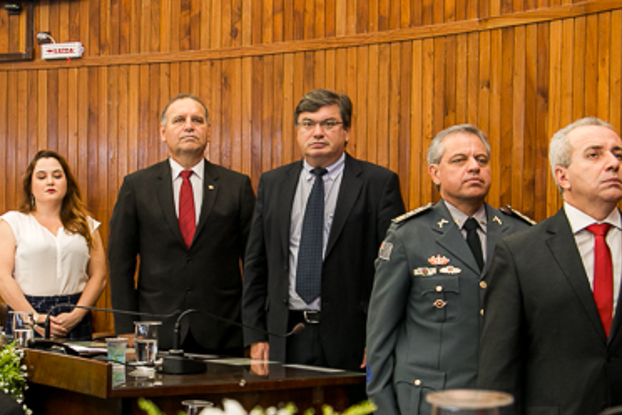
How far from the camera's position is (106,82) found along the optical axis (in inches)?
259

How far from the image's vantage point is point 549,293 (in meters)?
2.64

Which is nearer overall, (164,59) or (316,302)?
(316,302)

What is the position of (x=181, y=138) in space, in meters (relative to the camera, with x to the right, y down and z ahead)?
(-0.55, -0.30, 4.41)

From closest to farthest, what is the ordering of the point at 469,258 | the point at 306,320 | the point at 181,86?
the point at 469,258 → the point at 306,320 → the point at 181,86

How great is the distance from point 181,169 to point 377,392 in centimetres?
177

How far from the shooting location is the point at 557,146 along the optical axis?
9.34 feet

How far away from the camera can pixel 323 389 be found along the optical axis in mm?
3314

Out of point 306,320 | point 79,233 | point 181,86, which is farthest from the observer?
point 181,86

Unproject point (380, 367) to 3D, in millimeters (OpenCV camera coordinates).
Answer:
(213, 492, 3157)

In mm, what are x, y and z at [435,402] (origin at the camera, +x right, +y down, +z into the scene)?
(156, 243, 1280)

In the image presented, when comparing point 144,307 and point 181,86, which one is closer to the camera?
point 144,307

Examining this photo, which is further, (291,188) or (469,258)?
(291,188)

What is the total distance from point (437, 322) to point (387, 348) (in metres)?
0.18

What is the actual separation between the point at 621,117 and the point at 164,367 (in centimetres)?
238

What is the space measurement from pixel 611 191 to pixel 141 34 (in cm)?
434

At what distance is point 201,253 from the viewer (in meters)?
4.49

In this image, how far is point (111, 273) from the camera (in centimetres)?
457

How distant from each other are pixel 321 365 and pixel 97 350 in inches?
36.3

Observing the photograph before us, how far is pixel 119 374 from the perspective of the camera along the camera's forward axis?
3055 millimetres

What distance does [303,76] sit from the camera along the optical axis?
5852 millimetres

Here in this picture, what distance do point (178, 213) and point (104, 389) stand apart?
1639mm

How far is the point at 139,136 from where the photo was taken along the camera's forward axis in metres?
6.48
